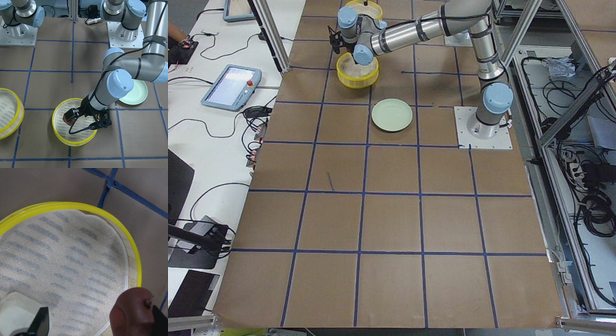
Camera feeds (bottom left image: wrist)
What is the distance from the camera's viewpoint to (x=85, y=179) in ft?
0.76

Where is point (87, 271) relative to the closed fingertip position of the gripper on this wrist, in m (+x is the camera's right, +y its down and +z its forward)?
(-0.008, -0.029, 0.080)

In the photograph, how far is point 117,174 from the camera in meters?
0.25

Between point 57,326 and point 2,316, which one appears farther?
point 57,326

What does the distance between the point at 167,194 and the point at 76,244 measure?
204mm

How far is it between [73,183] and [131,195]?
10.1cm

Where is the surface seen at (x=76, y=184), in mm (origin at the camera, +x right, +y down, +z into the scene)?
(-11, -94, 226)

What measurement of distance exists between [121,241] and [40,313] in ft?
0.50

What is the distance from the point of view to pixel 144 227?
0.973ft

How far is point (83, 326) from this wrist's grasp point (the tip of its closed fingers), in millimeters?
118

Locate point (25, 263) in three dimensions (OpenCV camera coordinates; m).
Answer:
(-0.072, 0.014, 0.200)

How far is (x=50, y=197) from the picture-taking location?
0.712 feet

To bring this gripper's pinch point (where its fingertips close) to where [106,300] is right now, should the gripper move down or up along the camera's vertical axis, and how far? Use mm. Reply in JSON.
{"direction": "down", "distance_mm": 22}

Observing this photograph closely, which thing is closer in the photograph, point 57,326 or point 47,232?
point 47,232

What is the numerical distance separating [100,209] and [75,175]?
0.225 feet

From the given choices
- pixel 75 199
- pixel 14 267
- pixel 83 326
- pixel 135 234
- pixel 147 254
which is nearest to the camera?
pixel 14 267

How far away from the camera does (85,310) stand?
25.5cm

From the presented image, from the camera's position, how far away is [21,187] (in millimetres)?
200

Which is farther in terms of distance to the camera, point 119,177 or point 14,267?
point 119,177

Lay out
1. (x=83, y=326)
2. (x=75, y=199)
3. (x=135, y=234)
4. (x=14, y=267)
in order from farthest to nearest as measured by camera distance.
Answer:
1. (x=135, y=234)
2. (x=83, y=326)
3. (x=75, y=199)
4. (x=14, y=267)

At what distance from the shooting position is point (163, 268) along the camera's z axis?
34.6 centimetres

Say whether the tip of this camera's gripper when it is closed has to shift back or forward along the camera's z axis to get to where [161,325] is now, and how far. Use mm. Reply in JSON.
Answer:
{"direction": "back", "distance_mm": 42}

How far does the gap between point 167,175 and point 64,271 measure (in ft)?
0.81

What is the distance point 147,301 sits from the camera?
14.4 cm

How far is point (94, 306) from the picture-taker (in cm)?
26.0

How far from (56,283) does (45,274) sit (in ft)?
0.07

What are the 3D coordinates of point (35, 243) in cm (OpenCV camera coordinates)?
(-6.0, -1.1, 19.9)
